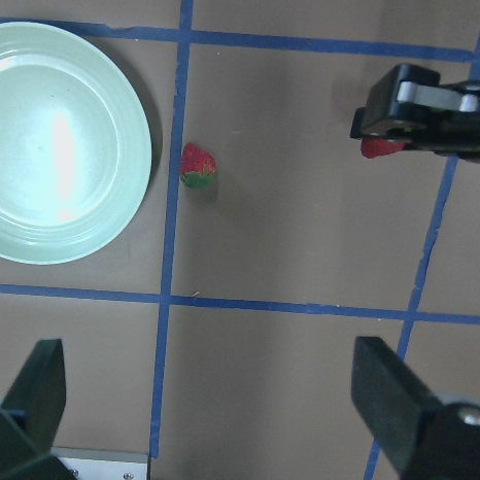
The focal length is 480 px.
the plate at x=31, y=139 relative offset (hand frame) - 13.8 cm left; 6.3 cm up; 26.6 cm forward
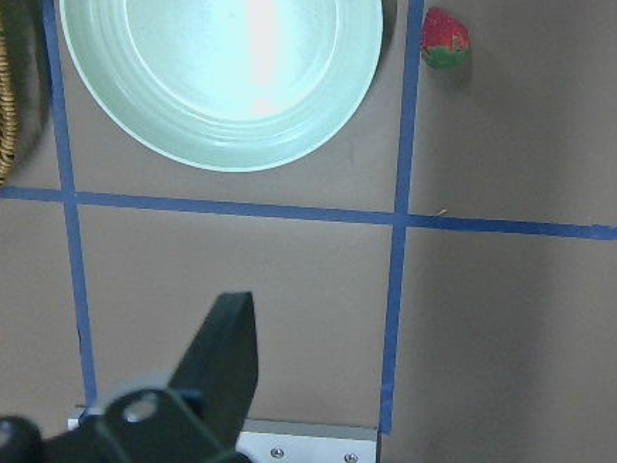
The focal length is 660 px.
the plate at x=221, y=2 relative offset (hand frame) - 13.4 cm left; 7.2 cm up; 27.6 cm forward
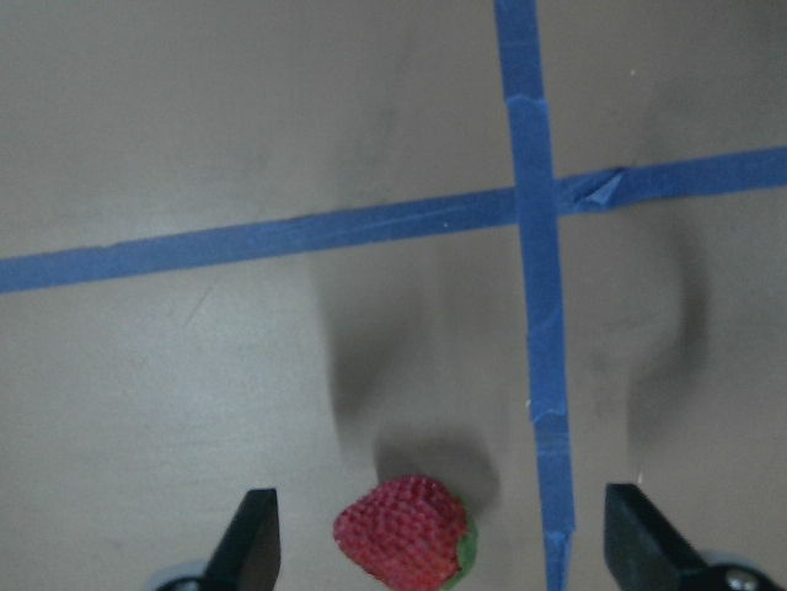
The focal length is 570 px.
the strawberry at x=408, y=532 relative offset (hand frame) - 0.9 cm left; 0.4 cm down; 0.9 cm back
